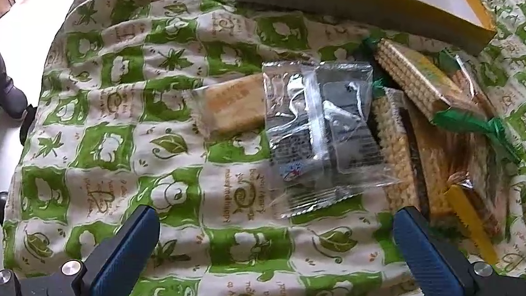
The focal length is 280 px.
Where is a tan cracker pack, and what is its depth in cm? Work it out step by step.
Pixel: (230, 104)
Endpoints: (192, 117), (264, 99)
Apparent size = sqrt((264 - 192)^2 + (117 - 99)^2) = 74 px
Actual size ≈ 5.0 cm
Depth = focal length * actual size / apparent size = 280 * 5.0 / 74 = 18.9 cm
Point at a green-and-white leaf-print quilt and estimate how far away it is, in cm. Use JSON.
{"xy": [105, 148], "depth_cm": 15.7}
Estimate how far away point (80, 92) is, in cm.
18.9
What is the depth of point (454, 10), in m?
0.302
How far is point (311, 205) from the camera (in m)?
0.151
